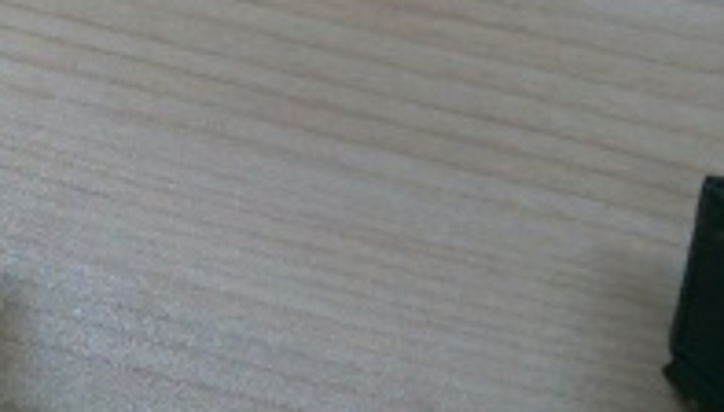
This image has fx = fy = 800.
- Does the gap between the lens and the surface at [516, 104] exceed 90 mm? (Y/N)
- Y.
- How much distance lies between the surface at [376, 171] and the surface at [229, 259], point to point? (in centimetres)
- 2.4 cm.
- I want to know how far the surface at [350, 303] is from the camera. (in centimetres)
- 10.2 cm.
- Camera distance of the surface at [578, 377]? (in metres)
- 0.102 m.
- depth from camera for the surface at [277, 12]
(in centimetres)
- 11.9 cm.
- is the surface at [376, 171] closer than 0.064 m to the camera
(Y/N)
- N.
